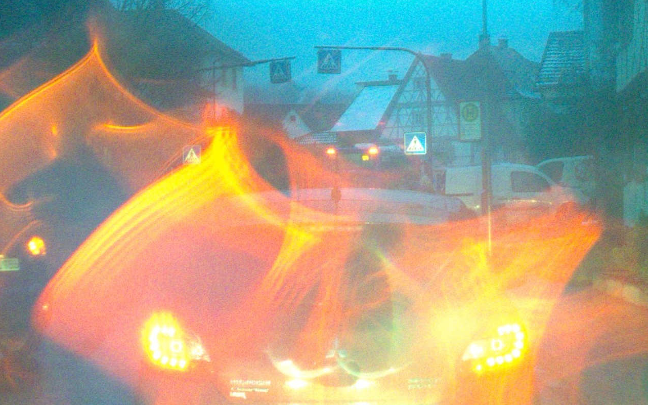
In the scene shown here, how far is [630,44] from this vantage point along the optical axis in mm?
32615

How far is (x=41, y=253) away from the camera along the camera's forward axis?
1443 centimetres

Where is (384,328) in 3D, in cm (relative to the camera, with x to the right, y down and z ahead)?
(22, 45, 638)

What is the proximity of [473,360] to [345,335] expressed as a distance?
1.57ft

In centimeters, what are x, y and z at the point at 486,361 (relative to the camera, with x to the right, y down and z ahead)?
(60, 58, 646)

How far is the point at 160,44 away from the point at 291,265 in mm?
39652

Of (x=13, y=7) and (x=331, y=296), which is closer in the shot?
(x=331, y=296)

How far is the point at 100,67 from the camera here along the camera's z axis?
44.7 m

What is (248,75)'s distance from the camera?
70358 millimetres

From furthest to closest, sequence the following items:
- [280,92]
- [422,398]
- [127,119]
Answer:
1. [280,92]
2. [127,119]
3. [422,398]

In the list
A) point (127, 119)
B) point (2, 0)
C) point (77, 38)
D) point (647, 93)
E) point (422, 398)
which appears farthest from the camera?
point (127, 119)

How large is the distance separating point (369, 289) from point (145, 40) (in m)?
39.9

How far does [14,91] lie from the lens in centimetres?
3594

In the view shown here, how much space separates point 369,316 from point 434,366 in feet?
0.99

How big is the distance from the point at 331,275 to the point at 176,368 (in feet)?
2.18

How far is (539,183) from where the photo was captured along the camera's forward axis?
147 feet

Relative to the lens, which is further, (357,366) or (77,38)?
(77,38)

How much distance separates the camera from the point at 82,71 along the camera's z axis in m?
45.1

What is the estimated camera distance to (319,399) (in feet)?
20.8

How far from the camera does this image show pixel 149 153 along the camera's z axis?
70.1 metres

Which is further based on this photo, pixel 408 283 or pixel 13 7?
pixel 13 7

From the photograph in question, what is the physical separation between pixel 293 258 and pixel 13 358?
8.14 m

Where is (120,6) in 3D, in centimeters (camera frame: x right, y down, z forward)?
(-511, -489, 4412)
